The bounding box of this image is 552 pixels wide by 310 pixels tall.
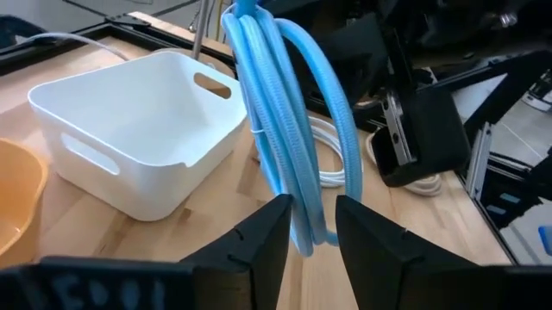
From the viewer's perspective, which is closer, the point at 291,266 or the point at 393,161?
the point at 393,161

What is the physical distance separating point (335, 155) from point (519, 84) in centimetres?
34.2

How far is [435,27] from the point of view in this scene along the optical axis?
0.143 metres

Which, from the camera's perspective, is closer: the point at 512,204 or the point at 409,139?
the point at 409,139

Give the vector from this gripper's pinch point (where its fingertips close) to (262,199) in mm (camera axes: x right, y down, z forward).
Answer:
(-29, 30, 226)

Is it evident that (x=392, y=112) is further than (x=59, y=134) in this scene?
No

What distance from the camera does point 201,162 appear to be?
274mm

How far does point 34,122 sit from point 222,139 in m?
0.214

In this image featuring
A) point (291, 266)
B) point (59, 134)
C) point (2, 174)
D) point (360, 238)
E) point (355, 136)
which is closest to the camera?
point (360, 238)

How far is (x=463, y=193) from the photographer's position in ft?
1.686

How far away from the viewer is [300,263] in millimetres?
284

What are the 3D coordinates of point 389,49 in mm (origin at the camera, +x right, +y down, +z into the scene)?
(59, -58, 148)

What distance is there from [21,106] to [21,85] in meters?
0.049

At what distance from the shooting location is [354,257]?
8.5 centimetres

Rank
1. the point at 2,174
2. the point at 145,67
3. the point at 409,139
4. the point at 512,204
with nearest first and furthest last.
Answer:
1. the point at 409,139
2. the point at 2,174
3. the point at 145,67
4. the point at 512,204

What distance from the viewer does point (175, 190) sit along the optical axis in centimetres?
25.1

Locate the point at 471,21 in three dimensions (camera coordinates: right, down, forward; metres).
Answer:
(0.100, -0.071, 0.143)

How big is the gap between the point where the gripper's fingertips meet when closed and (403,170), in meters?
0.070

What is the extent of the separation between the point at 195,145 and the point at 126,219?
133mm

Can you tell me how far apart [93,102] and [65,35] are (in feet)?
0.712

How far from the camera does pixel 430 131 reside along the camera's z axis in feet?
0.434

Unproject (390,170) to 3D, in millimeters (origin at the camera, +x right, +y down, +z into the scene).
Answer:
(65, 8, 163)

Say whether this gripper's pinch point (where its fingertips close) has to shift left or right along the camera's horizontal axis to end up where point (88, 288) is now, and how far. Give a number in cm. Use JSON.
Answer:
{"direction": "left", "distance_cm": 3.4}

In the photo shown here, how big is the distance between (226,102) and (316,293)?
10.07 inches

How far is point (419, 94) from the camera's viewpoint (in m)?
0.138

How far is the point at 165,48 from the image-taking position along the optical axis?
0.532m

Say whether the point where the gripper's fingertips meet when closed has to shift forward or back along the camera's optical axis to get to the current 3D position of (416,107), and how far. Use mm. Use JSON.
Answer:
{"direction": "forward", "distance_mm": 28}
